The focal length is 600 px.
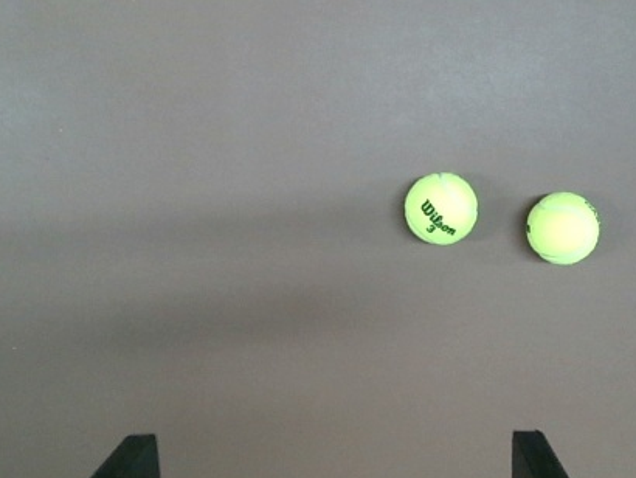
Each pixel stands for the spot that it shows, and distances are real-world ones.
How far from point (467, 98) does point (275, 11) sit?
0.662 ft

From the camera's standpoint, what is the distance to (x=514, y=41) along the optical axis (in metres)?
0.55

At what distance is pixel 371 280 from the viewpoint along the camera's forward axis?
1.994 ft

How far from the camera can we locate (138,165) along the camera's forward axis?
0.61 meters

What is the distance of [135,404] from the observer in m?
0.66

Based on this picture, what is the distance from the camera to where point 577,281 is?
1.923 feet

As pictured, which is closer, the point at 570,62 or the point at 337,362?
the point at 570,62

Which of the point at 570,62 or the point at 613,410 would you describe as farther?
the point at 613,410

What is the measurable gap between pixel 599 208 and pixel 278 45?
0.35m

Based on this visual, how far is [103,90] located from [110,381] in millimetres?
298

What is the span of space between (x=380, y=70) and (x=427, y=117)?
63mm

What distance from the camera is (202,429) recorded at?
0.66 metres

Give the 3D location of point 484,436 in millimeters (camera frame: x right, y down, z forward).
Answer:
(177, 209, 625)

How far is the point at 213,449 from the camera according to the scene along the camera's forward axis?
65.7cm

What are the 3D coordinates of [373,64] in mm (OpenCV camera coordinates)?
(53, -168, 571)

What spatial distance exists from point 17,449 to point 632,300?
667 millimetres

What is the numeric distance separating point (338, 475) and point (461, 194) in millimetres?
334

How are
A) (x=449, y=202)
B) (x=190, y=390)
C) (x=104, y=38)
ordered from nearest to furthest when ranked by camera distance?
(x=449, y=202) < (x=104, y=38) < (x=190, y=390)

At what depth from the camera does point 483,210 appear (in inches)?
22.99

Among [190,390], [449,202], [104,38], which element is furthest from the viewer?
[190,390]

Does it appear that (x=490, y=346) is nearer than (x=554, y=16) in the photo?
No

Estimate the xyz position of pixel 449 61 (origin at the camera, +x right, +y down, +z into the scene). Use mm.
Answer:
(126, -171, 562)

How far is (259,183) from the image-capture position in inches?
23.71
